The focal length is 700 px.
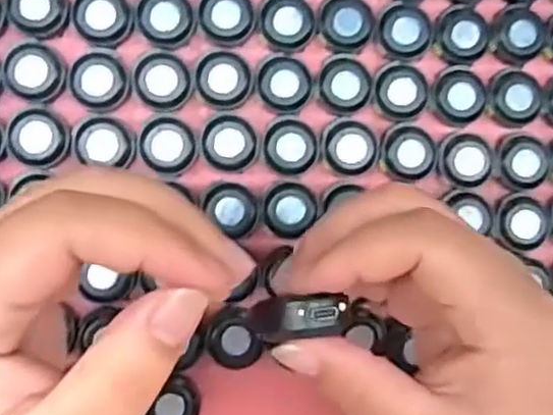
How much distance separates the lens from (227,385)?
14.38 inches

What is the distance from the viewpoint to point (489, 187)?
37.2 centimetres

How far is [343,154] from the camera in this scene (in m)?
0.35

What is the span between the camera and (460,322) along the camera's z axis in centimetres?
20.2

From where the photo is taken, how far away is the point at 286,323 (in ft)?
0.68

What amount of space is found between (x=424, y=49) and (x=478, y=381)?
0.20 m

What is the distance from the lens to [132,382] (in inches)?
6.70

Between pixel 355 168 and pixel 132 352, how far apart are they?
0.20 metres

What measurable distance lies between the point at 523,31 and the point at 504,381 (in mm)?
222

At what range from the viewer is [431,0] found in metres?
0.36

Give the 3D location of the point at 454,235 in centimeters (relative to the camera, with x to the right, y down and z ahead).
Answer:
(5.1, 0.8, 20.0)

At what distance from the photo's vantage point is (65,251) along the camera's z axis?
0.17 metres

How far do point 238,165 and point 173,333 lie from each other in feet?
0.61

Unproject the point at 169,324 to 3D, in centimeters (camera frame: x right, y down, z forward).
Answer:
(-2.6, 2.8, 17.1)

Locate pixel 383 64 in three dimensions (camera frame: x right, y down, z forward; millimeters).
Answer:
(56, -74, 361)

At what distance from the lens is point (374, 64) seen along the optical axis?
36.4cm

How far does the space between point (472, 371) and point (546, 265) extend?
0.18 meters
